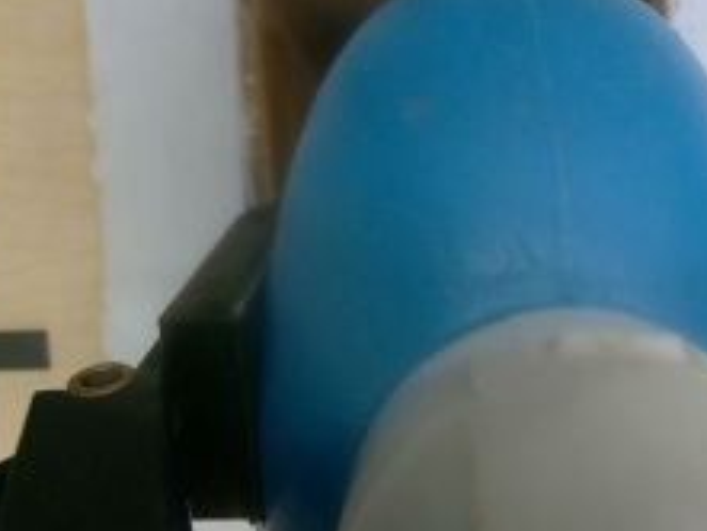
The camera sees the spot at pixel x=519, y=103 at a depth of 74 mm.
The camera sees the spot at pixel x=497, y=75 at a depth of 77 mm.
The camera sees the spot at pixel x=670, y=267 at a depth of 69 mm.
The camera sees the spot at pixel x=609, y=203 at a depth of 70 mm.
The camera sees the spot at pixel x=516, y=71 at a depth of 77 mm.
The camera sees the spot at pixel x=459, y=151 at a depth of 73 mm.
